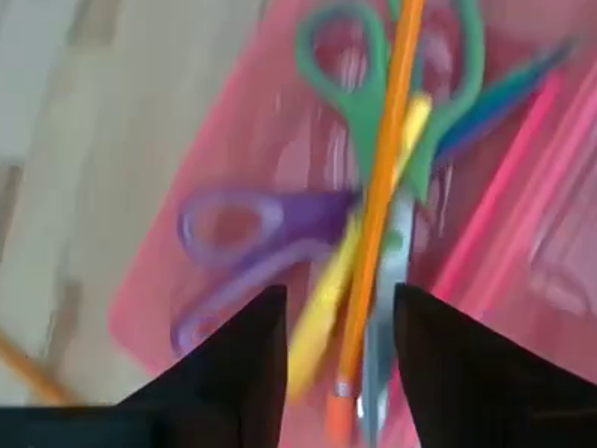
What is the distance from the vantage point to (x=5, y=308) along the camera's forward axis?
0.259m

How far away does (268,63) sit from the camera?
0.768ft

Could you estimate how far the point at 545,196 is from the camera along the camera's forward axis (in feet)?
0.637

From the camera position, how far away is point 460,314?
0.289 feet

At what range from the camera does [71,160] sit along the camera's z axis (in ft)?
0.850

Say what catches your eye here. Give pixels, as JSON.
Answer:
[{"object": "orange pencil", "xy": [384, 175]}, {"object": "yellow marker-like stick", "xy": [328, 287]}]

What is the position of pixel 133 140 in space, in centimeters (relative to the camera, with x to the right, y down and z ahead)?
(-8.5, -4.3, 25.0)

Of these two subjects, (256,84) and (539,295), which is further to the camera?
(256,84)

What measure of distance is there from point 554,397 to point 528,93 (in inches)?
6.59

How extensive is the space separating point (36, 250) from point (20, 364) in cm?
6.0

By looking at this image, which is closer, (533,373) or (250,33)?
(533,373)

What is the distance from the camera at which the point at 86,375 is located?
0.241 m

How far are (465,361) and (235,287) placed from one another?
162 mm

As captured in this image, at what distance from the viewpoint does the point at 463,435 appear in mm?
71

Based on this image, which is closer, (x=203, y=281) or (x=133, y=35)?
(x=203, y=281)

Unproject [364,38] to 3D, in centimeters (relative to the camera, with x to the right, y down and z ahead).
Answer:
(2.9, -8.3, 21.5)

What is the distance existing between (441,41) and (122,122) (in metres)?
0.162

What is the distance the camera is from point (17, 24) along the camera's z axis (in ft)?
0.920
